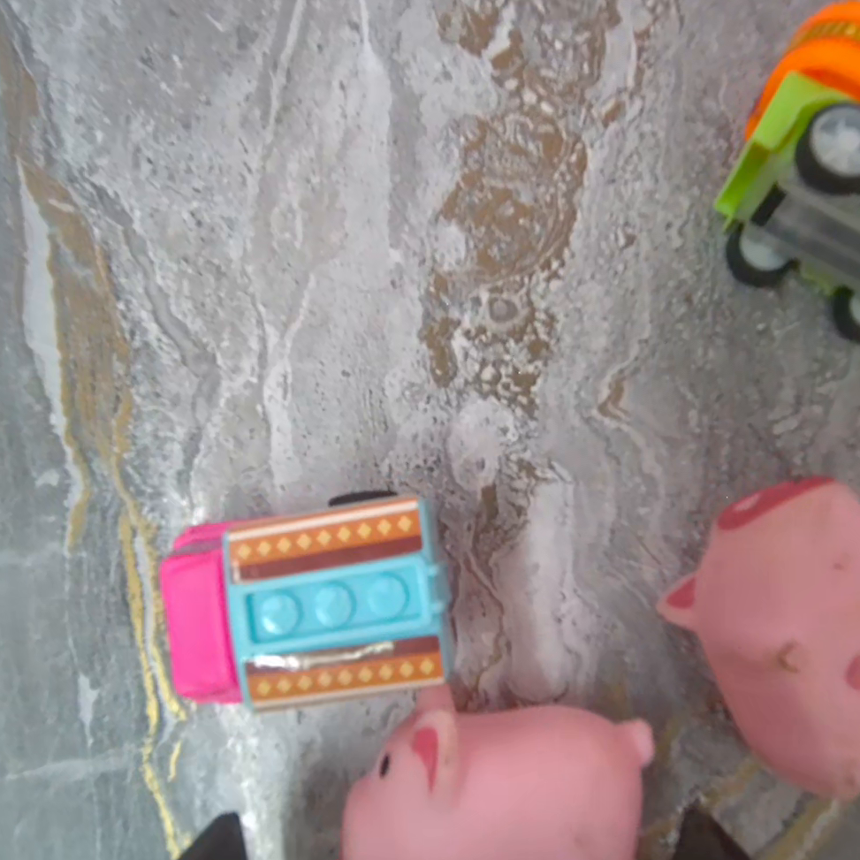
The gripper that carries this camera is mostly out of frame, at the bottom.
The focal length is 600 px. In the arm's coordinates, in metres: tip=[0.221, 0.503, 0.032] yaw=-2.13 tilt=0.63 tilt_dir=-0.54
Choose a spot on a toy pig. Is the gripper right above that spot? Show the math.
Toy pig: at (490, 831)
Spot straight below the gripper: (456, 850)
Error right in the picture ≈ 0.005 m
Error up in the picture ≈ 0.008 m
Picture right, in the arm's axes = (cos(yaw), sin(yaw)) = (cos(-2.13), sin(-2.13)) = (-0.531, -0.848)
Picture up, in the arm's axes = (-sin(yaw), cos(yaw)) = (0.848, -0.531)
Move = error right × picture right + error up × picture up = 0.005 × (-0.531, -0.848) + 0.008 × (0.848, -0.531) = (0.004, -0.008) m
Target = tip + move = (0.221, 0.503) + (0.004, -0.008) = (0.225, 0.495) m
Length of the move = √(0.004² + (-0.008)²) = 0.009 m
Lined up (within 0.02 m)? 0.009 < 0.02, so yes
